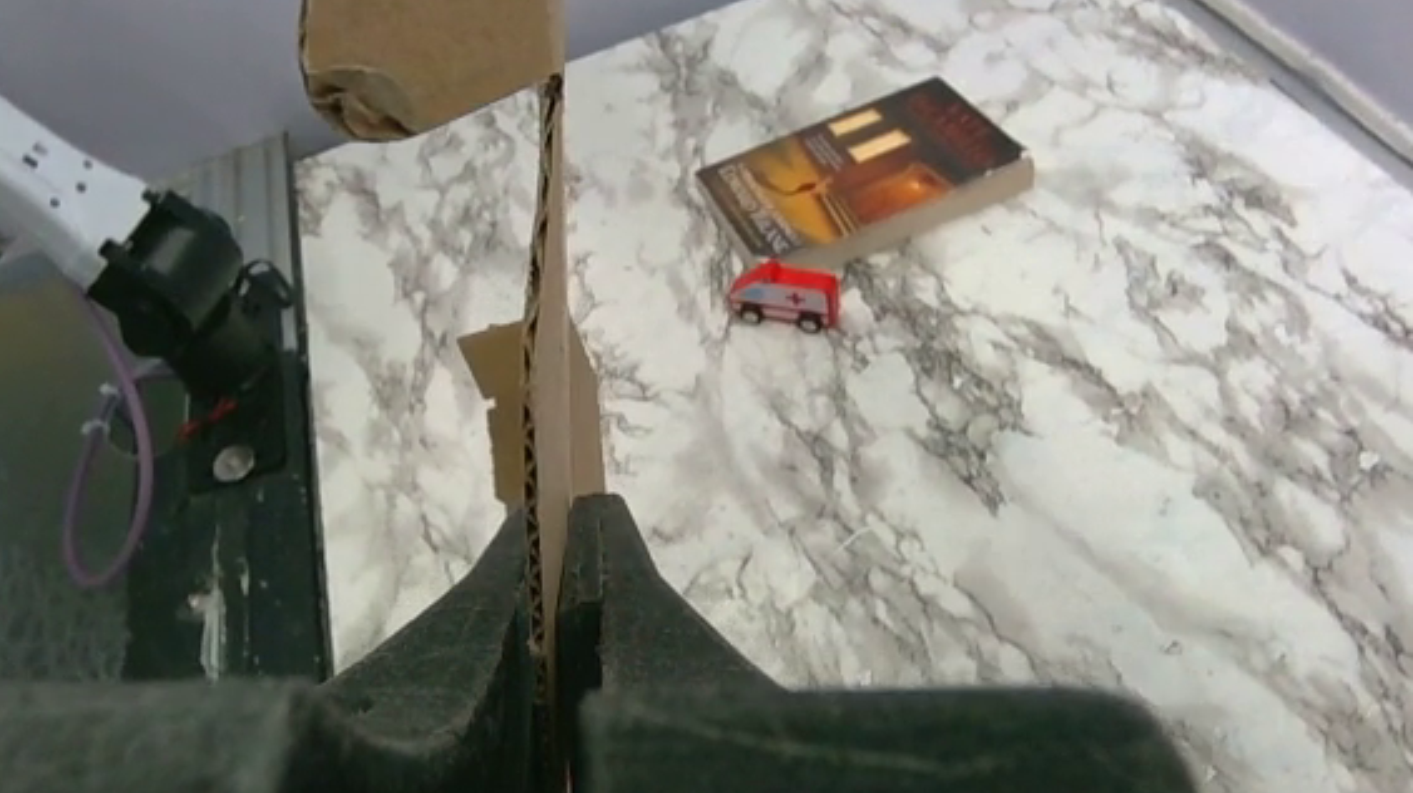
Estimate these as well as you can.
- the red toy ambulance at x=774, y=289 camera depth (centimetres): 61.9
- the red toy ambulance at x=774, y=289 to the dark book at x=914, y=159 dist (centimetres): 15.4
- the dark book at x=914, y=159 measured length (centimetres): 19.6
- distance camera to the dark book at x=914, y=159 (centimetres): 67.7
